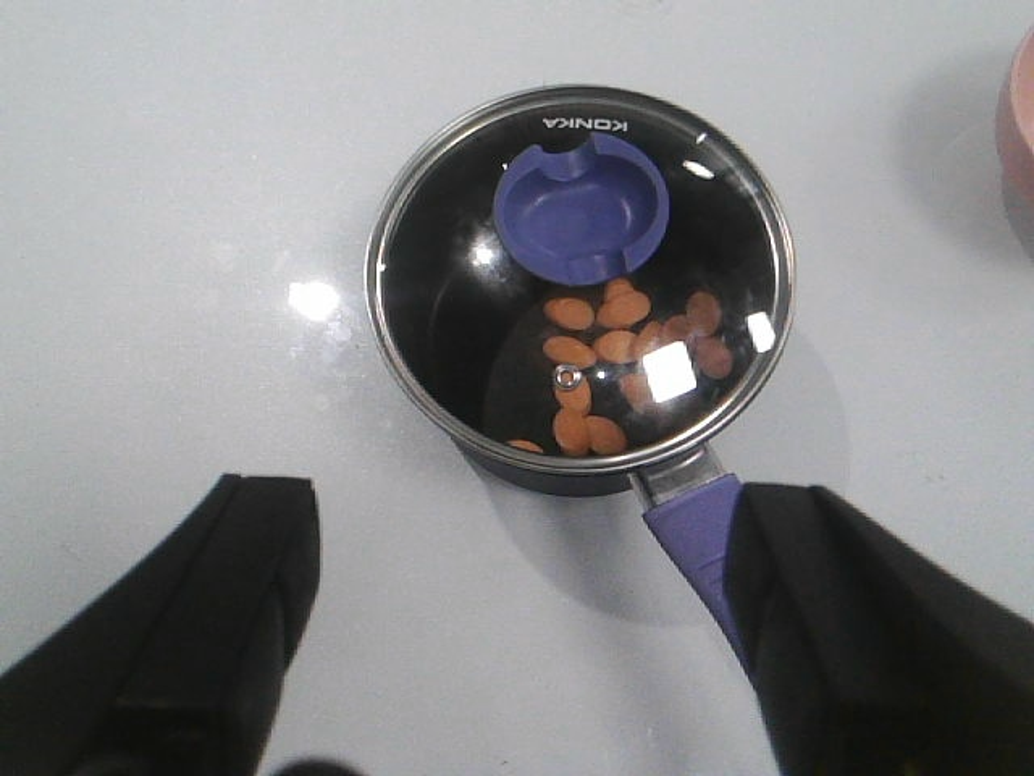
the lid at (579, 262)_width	169 mm
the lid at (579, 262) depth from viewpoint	269 mm
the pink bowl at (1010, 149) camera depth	371 mm
